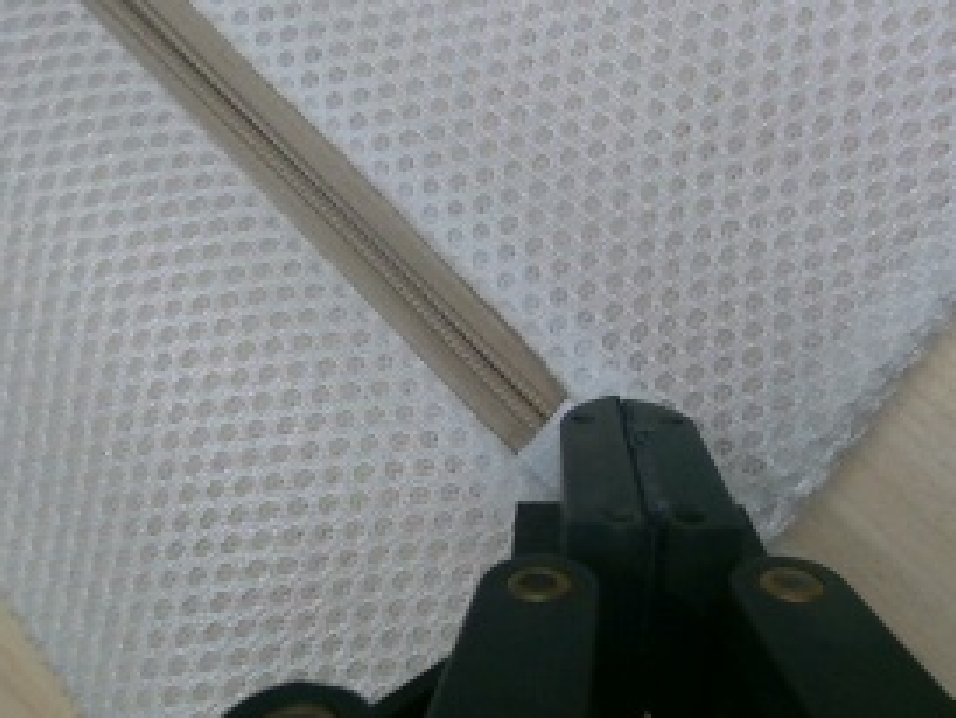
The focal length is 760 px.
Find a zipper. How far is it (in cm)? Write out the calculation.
Pixel: (411, 285)
Endpoints: (300, 229), (358, 173)
Size in the image = √((358 - 300)² + (229 - 173)²) = 81 px
True size ≈ 1.3 cm
Distance = focal length · true size / size in the image = 760 · 1.3 / 81 = 12.2 cm
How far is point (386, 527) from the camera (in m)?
0.115
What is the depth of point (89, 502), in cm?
12.2
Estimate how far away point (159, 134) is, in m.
0.127
